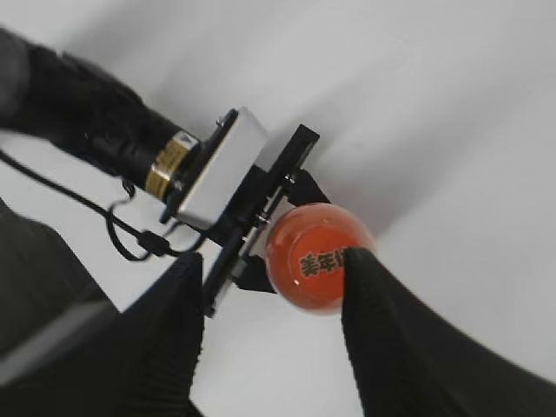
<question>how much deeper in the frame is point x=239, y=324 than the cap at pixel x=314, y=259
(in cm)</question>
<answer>23.5 centimetres</answer>
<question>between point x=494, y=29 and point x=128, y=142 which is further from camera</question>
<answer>Point x=494, y=29</answer>
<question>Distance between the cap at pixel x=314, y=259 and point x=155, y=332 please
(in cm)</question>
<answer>9.9 centimetres</answer>
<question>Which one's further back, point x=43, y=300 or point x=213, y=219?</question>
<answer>Point x=43, y=300</answer>
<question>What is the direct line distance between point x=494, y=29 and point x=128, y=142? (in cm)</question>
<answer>35.8 centimetres</answer>
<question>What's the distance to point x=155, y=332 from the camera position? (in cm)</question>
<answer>7.9 centimetres</answer>
